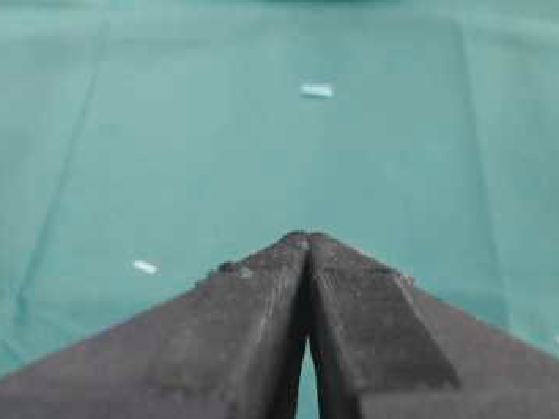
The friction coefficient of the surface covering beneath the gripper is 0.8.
What's the additional depth of pixel (359,0) compared with pixel (375,158), in metres? Tell me briefly. That's about 0.134 meters.
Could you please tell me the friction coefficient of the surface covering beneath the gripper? The friction coefficient of the surface covering is 0.8.
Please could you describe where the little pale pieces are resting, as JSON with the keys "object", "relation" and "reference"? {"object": "small white pieces", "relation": "on", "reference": "creased cloth-like surface"}
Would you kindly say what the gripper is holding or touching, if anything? Nothing that can be seen
How much distance separates the camera from pixel (440,292), in metres? Tell me briefly. 0.505 meters or so.
Of the two, the tiny white fleck @ (142,266) and pixel (181,87), which is closest to the camera? Tell me briefly. The tiny white fleck @ (142,266) is nearer the lens.
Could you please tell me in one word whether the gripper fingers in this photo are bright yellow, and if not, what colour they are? Black
Does pixel (169,270) fall at a range of less than 0.25 meters from the camera? (yes/no) no
